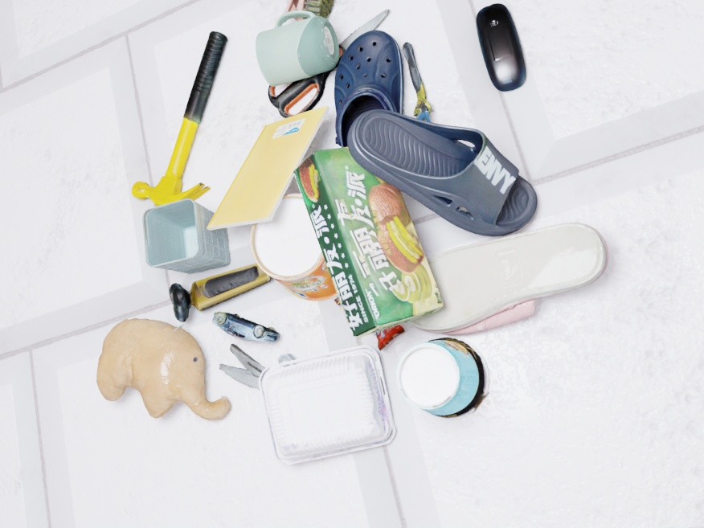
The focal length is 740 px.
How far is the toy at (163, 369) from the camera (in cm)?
111.0
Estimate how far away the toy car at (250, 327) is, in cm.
108.4
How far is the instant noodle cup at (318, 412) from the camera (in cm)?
99.2
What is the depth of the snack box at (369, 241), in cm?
95.3
